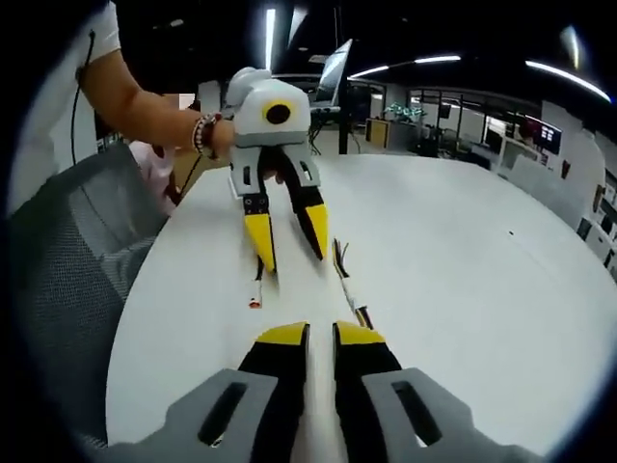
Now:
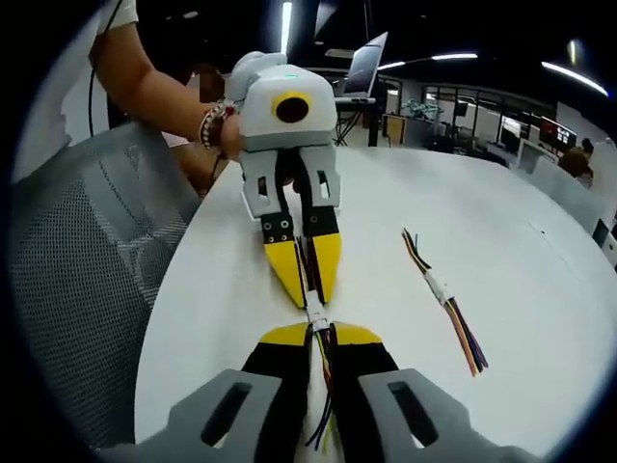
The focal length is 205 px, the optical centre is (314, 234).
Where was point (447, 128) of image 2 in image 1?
[431, 131]
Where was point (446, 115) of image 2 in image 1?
[430, 117]
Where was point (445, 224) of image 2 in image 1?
[388, 230]
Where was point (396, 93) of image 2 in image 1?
[380, 97]
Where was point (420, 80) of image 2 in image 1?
[404, 84]
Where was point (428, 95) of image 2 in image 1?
[412, 99]
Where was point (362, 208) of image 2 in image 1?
hidden
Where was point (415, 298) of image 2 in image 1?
[327, 304]
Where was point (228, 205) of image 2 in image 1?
[190, 220]
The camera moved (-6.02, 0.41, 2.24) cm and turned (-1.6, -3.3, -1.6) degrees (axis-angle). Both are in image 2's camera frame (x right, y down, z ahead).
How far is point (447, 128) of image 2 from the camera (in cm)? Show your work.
In image 1: (431, 131)
Lens distortion: too large to triangulate
Depth ≈ 353.3 cm
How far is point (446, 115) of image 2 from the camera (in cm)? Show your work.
In image 1: (430, 117)
Lens distortion: too large to triangulate
Depth ≈ 357.2 cm
